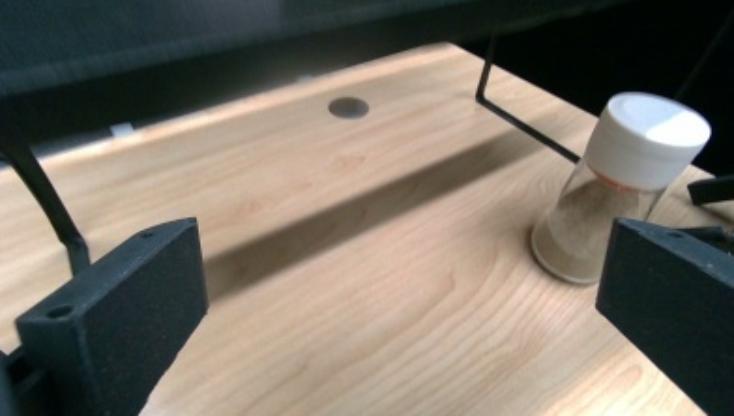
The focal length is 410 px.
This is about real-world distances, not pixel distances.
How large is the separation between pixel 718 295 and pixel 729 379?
0.54 inches

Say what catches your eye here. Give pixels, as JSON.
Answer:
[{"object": "white cap", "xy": [645, 143]}]

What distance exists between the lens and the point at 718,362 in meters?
0.069

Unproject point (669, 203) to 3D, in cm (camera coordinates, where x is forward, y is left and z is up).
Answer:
(40.9, -30.2, 0.5)

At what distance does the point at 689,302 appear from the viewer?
0.072 m

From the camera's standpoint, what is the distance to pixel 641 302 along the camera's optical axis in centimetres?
8.2

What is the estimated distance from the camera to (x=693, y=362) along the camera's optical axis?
72 millimetres

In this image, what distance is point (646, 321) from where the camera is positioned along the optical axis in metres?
0.081

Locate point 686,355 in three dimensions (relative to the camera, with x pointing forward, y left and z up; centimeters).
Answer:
(7.4, -5.7, -2.6)

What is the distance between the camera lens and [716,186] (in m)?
0.391

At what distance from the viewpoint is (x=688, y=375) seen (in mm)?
73

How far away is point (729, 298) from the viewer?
6.6 cm
